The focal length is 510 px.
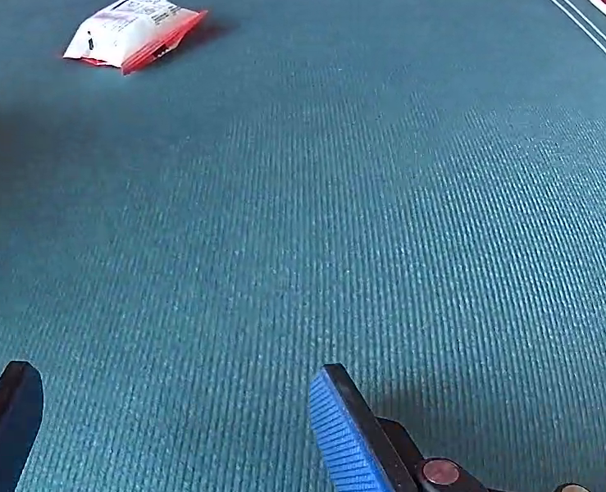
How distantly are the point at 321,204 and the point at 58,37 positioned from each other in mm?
247

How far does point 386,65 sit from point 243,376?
7.42 inches

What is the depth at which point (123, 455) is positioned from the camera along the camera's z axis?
13.1 cm

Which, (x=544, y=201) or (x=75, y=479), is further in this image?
(x=544, y=201)

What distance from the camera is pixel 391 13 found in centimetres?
30.5

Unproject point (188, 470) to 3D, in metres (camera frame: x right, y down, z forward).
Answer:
(-0.029, 0.063, 0.130)

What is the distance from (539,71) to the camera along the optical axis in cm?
26.3

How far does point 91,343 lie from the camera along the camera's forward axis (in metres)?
0.16

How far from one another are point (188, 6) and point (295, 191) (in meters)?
0.20

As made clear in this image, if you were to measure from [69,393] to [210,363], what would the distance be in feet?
0.15

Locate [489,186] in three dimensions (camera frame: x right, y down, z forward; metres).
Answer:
(0.080, -0.024, 0.203)

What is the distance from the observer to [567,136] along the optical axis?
226 mm

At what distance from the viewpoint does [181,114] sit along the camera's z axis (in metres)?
0.24

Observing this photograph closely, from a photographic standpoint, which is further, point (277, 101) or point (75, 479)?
point (277, 101)

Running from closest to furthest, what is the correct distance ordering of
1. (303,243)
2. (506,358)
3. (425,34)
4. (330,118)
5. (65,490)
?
(65,490) → (506,358) → (303,243) → (330,118) → (425,34)

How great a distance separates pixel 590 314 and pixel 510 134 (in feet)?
0.32

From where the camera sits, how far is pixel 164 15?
0.26 m

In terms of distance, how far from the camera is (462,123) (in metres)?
0.23

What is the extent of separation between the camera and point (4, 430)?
0.08m

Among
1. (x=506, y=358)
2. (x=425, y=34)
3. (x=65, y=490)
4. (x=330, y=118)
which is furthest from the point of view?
(x=425, y=34)

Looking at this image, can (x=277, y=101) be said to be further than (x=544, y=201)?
Yes

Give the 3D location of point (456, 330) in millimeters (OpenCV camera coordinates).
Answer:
(51, 27, 160)

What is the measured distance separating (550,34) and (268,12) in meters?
0.20
